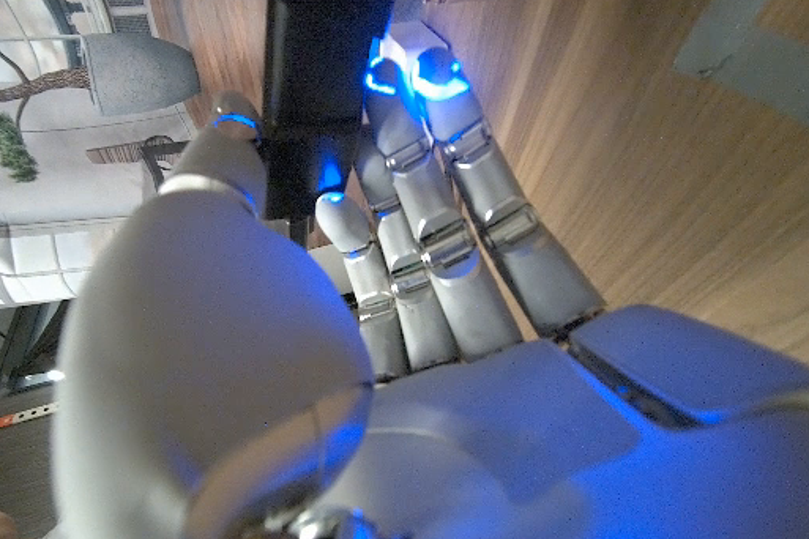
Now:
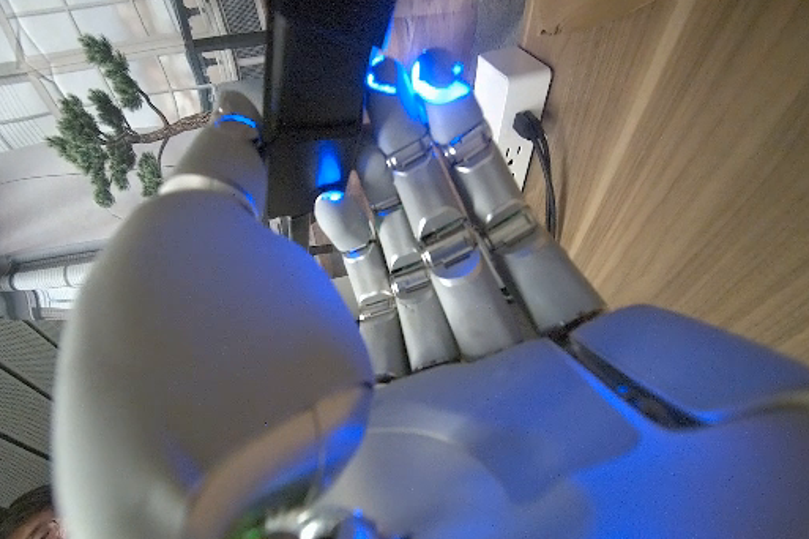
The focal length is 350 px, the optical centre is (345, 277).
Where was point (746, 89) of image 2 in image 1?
[601, 69]
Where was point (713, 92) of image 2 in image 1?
[576, 72]
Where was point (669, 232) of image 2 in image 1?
[544, 214]
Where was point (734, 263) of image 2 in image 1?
[592, 244]
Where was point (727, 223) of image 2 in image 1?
[588, 204]
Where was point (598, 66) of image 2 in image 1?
[486, 45]
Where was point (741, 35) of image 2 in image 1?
[597, 14]
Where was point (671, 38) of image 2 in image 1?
[543, 16]
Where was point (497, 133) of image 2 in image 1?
hidden
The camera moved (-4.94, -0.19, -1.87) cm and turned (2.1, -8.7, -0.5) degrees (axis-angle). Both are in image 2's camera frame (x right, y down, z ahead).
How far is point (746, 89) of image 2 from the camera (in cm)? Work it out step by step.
In image 1: (601, 69)
Lens distortion: small, but non-square pixels can throw off triangulation
Estimated depth ≈ 19.0 cm
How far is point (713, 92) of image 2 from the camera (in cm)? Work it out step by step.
In image 1: (576, 72)
Lens distortion: small, but non-square pixels can throw off triangulation
Estimated depth ≈ 20.5 cm
